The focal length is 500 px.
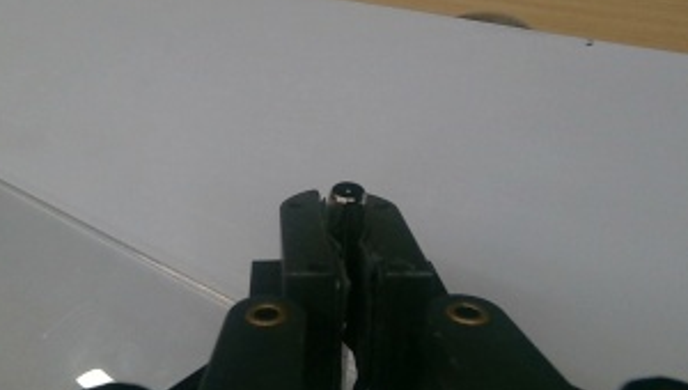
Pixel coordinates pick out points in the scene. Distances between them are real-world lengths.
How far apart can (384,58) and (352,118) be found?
0.128 feet

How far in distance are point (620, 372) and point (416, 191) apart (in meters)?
0.07

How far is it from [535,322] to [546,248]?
24 millimetres

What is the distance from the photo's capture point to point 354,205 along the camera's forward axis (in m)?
0.10

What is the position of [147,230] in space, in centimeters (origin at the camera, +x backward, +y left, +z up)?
(-16.4, 6.7, -1.2)

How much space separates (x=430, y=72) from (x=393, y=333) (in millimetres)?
149

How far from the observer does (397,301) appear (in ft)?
0.25

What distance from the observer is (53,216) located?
0.564 ft

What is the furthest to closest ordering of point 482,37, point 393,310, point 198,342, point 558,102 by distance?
point 482,37 > point 558,102 > point 198,342 > point 393,310

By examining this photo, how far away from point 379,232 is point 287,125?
4.41 inches

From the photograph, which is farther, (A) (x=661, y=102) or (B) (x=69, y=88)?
(B) (x=69, y=88)

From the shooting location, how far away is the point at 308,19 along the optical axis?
0.24 metres

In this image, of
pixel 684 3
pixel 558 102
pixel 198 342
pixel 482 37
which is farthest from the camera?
pixel 684 3

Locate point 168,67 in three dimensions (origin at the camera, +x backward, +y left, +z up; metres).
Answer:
(-0.226, 0.082, 0.060)

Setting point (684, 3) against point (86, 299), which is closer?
point (86, 299)

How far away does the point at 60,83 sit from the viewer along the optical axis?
22.7 centimetres

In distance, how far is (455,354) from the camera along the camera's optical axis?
63 millimetres

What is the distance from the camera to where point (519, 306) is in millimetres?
136

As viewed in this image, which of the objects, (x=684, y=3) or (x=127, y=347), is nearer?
(x=127, y=347)

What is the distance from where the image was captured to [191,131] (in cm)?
19.5

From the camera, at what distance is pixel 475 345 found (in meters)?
0.06

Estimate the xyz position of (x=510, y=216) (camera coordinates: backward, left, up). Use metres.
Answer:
(-0.156, -0.049, -0.007)

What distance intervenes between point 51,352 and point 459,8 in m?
0.24
